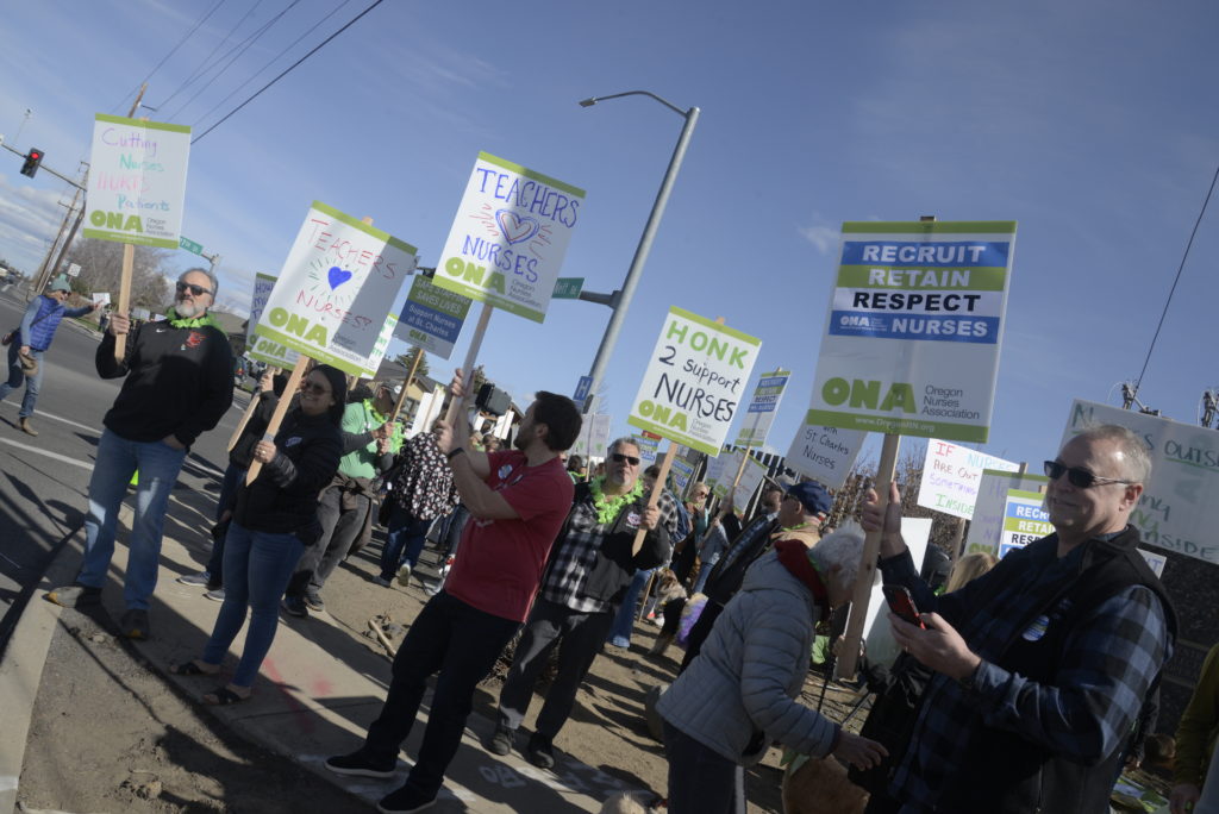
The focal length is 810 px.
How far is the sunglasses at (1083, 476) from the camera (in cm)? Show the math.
Edges: (1044, 461), (1130, 485)
Real span ≈ 18.6 cm
Span in the image = √((1130 - 1044)² + (485 - 461)²) = 89 px
Distance from the camera = focal length × real span / span in the image = 810 × 18.6 / 89 = 169.3 cm
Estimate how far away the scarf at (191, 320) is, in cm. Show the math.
Edges: (166, 318), (214, 321)
Real span ≈ 25.5 cm
Span in the image = √((214 - 166)² + (321 - 318)²) = 48 px
Distance from the camera = focal length × real span / span in the image = 810 × 25.5 / 48 = 430.3 cm
